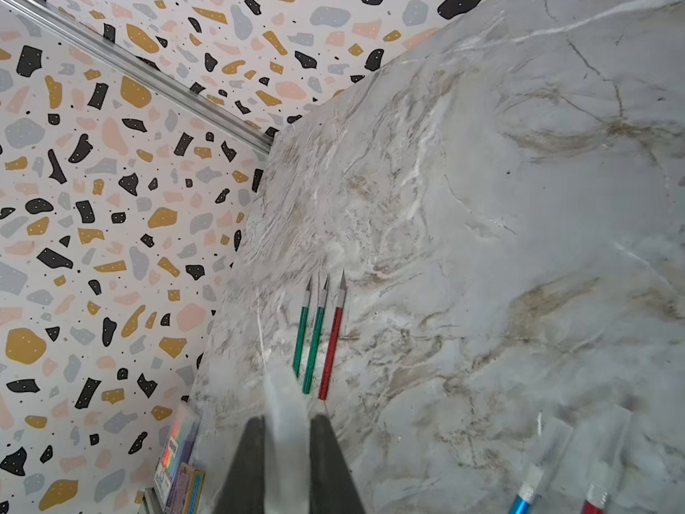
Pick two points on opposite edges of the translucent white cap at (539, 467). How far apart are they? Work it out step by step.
Real size: about 4.8 cm
Edges: (526, 500), (560, 420)
Size in pixels = sqrt((560 - 526)^2 + (500 - 420)^2) = 87 px
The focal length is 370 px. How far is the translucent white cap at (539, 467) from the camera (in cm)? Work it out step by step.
Distance from the camera = focal length * real size / size in pixels = 370 * 4.8 / 87 = 20.4 cm
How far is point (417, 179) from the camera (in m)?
0.40
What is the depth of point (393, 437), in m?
0.31
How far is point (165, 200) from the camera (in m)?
0.80
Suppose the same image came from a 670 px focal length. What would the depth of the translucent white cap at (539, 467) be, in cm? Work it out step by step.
Distance from the camera = focal length * real size / size in pixels = 670 * 4.8 / 87 = 37.0 cm
